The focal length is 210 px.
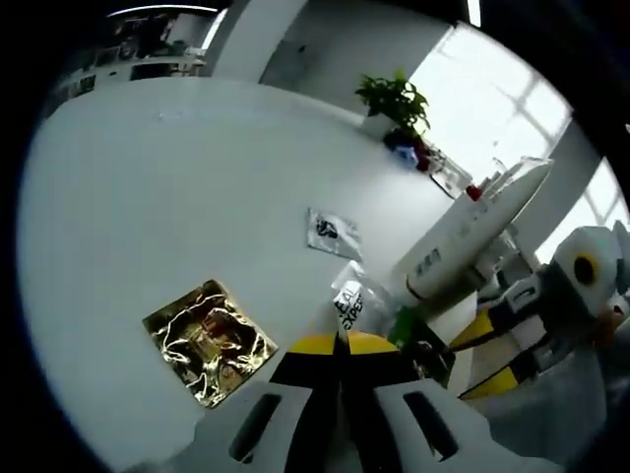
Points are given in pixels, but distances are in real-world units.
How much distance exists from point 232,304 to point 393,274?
17.2 centimetres

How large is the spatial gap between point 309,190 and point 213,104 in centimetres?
35.3

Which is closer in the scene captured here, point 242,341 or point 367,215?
point 242,341

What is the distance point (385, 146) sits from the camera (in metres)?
0.85

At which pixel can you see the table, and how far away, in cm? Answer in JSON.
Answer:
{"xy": [177, 196], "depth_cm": 15.0}

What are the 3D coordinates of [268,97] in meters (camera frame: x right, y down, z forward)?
(-0.240, -0.518, 0.585)

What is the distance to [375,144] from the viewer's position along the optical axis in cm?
76.4

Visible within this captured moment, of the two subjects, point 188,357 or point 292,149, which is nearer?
point 188,357

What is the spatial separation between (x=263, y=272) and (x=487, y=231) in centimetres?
16.7

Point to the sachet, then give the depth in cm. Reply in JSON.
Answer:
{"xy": [352, 305], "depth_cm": 15.0}

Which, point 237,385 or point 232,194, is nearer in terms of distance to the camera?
point 237,385

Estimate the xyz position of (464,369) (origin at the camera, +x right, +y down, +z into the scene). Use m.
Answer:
(0.149, 0.147, 0.175)

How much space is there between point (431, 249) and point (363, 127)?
88.6 centimetres

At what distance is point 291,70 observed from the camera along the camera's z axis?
6.983 feet

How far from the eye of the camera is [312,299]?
0.16 meters

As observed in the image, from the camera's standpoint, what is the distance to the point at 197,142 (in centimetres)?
21.8

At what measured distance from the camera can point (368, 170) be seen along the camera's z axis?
448 mm

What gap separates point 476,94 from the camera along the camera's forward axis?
4.663 ft

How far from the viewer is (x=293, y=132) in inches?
15.87
